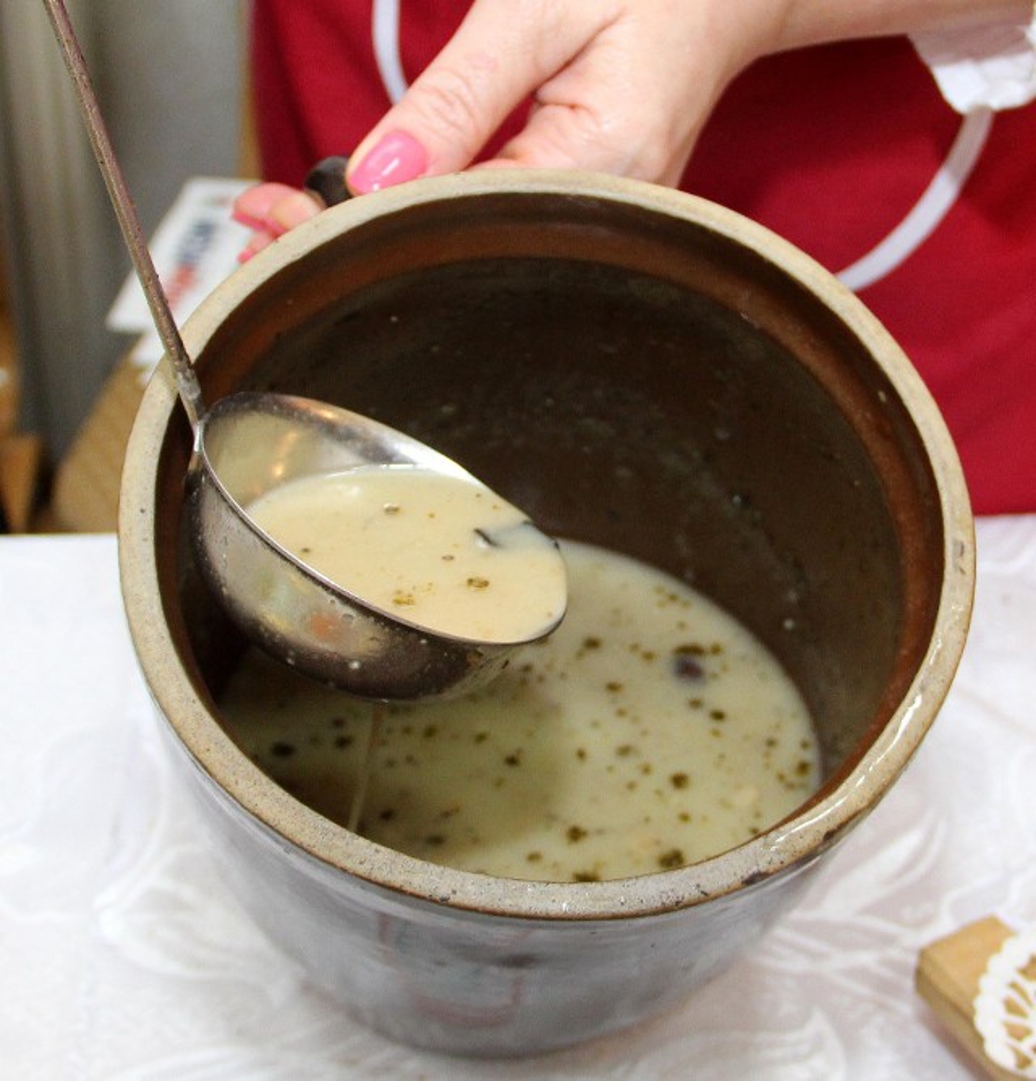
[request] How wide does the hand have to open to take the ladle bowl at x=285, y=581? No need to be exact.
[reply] 3 in
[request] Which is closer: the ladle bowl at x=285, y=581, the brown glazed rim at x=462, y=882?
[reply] The brown glazed rim
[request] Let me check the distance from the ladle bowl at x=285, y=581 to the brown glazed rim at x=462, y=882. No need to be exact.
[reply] 4 in
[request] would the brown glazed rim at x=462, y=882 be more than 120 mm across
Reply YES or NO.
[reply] YES
